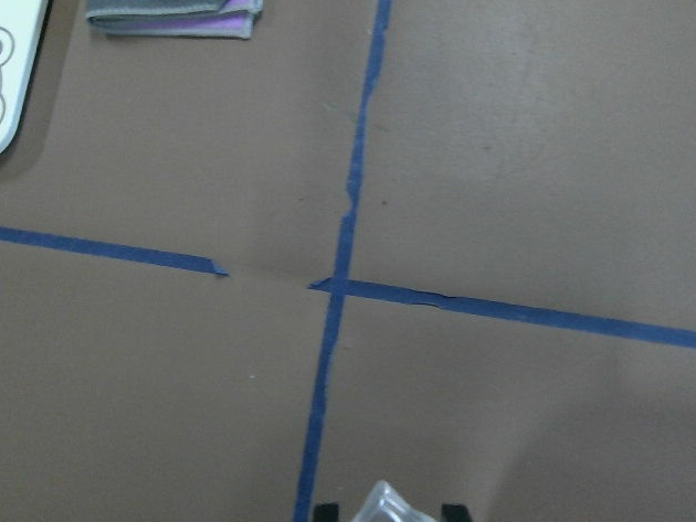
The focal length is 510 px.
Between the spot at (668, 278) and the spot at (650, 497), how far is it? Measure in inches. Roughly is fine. around 5 in
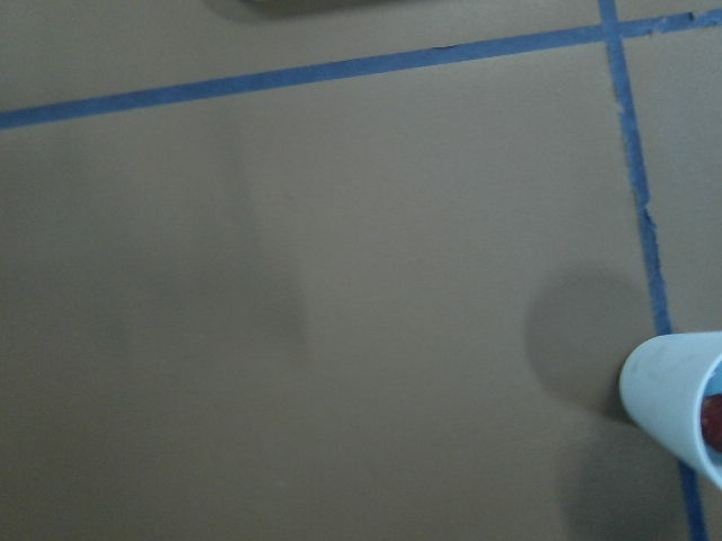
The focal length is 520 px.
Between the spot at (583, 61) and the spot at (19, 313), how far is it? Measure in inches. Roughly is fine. around 14 in
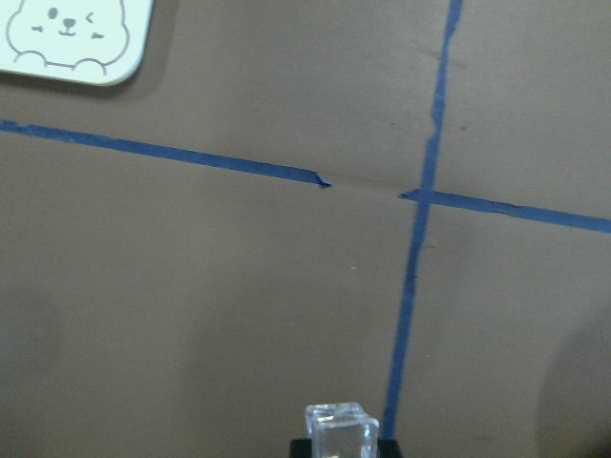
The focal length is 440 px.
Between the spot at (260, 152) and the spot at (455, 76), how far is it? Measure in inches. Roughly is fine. around 7 in
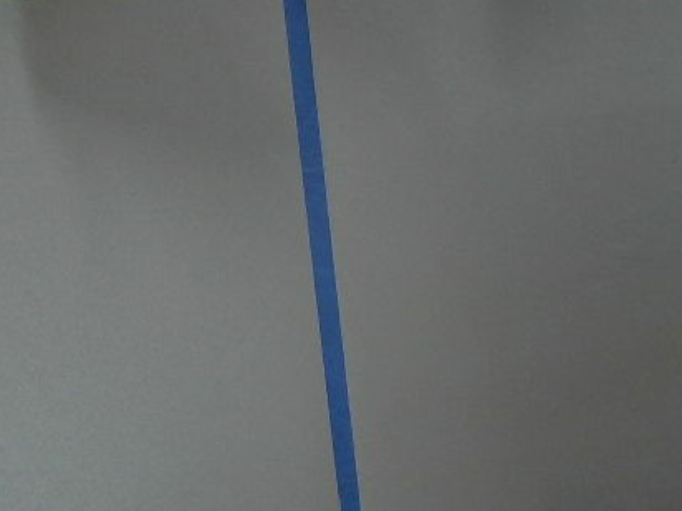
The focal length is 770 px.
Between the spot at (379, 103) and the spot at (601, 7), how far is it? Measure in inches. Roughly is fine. around 4 in
